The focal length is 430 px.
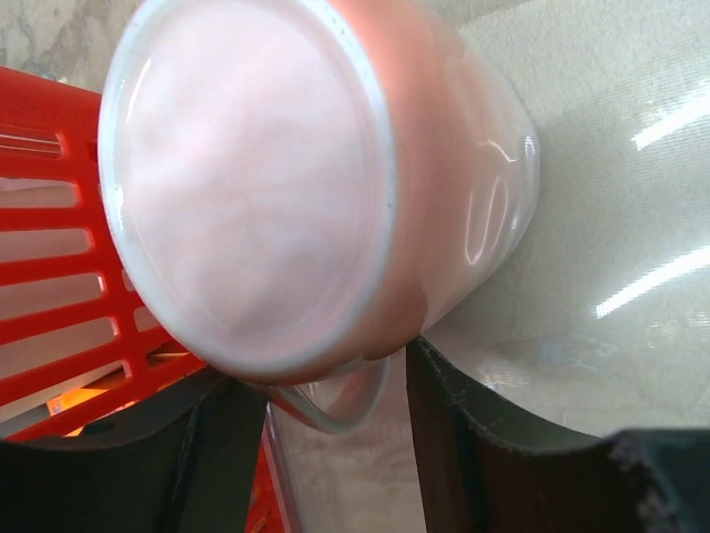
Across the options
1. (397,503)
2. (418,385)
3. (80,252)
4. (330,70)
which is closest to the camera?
(330,70)

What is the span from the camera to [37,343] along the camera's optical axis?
117mm

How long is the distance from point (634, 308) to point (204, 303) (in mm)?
123

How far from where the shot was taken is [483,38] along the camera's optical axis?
133 mm

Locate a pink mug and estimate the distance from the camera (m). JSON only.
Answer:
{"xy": [322, 189], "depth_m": 0.081}

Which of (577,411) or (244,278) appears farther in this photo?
(577,411)

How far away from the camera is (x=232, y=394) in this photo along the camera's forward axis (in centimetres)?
9.5

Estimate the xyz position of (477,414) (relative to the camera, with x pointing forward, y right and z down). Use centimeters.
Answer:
(7.9, 2.1, 2.7)

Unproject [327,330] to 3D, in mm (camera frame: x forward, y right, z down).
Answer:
(85, -7, 12)

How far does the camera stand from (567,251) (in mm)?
136

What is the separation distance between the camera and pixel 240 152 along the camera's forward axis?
0.280 ft

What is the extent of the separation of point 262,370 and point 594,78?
0.120 metres

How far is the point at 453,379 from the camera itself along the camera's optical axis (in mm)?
99

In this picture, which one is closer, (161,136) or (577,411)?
(161,136)

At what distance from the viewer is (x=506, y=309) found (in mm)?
149

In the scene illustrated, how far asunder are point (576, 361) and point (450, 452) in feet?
0.304

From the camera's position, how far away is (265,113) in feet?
0.269

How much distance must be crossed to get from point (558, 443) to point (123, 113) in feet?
0.343

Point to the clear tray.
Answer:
(621,200)
